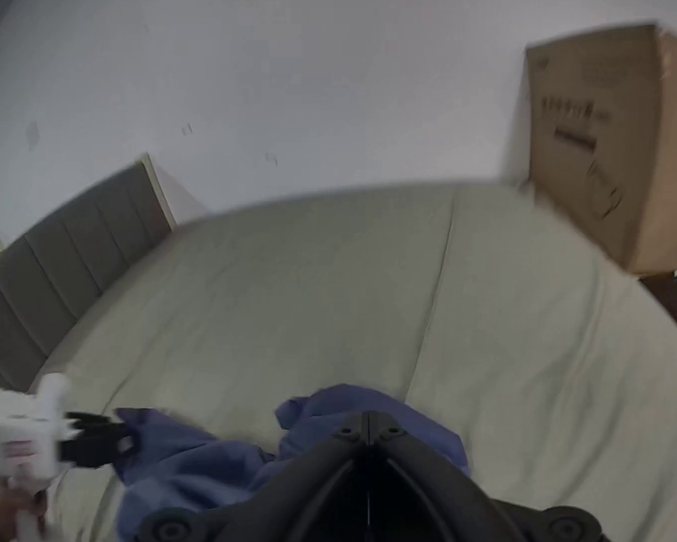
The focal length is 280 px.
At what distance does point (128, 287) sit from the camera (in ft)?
2.51

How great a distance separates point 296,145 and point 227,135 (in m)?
0.28

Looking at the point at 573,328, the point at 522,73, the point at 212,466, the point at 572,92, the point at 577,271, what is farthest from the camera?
the point at 522,73

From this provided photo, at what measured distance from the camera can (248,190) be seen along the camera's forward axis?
1094mm

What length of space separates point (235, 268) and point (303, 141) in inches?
21.83

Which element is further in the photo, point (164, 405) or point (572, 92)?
point (572, 92)

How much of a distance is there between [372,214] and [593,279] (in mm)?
552

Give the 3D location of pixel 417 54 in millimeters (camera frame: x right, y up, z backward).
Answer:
(228, 698, -721)

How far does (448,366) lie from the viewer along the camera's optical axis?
30.9cm

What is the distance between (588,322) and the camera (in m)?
0.30

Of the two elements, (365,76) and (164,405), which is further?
(365,76)

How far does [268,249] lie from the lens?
2.280 ft

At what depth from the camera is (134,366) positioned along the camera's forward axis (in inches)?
16.99

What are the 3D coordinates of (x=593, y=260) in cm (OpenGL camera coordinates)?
(49.7, 3.5, -40.7)

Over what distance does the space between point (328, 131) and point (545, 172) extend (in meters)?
0.73

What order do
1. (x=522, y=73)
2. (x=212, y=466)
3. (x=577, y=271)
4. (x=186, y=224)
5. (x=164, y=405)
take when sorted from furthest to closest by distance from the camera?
(x=186, y=224), (x=522, y=73), (x=577, y=271), (x=164, y=405), (x=212, y=466)

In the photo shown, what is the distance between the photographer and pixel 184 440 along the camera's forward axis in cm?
26.2

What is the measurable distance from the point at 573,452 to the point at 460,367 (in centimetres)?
16.7

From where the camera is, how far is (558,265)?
0.42 meters

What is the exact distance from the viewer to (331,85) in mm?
829

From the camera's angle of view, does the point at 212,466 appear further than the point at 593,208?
No

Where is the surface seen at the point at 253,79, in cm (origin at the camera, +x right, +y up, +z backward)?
(-31.2, 68.0, -84.8)

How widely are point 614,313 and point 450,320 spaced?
0.912 feet
